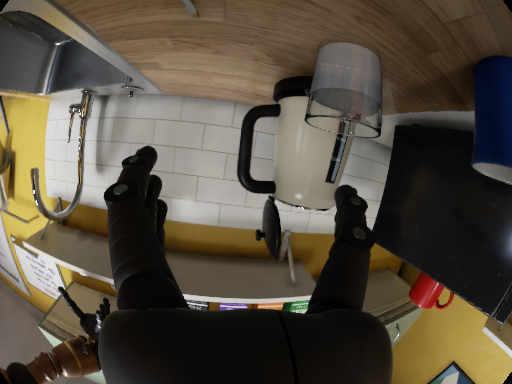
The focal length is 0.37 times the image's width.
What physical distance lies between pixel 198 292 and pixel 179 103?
51.7 centimetres

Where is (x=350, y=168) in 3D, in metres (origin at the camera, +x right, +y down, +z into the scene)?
(0.336, -0.084, 0.609)

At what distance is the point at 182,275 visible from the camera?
0.464 meters

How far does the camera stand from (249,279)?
509 mm

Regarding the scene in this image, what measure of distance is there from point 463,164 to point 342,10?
0.952 feet

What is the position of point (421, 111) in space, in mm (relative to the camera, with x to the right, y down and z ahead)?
(280, -136, 210)

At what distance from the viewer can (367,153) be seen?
1.996ft

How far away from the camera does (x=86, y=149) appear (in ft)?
1.434

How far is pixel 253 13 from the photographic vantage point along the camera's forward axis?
118mm

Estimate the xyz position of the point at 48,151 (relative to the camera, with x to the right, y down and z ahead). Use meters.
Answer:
(-0.801, -0.156, 0.393)

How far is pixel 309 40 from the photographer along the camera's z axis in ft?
0.488

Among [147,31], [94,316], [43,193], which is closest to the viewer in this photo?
[147,31]

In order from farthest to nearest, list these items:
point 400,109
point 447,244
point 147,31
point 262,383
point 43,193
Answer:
point 43,193
point 400,109
point 447,244
point 147,31
point 262,383

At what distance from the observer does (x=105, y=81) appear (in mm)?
310

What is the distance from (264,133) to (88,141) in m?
0.588

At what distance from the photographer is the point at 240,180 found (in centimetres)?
32.5

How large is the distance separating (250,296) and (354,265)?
444 millimetres

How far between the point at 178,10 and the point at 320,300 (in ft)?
0.796

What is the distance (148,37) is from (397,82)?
324 mm

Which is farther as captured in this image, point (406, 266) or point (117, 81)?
point (406, 266)

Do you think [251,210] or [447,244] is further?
[251,210]

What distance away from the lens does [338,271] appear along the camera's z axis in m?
0.069

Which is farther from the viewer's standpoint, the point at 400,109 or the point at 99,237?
the point at 99,237
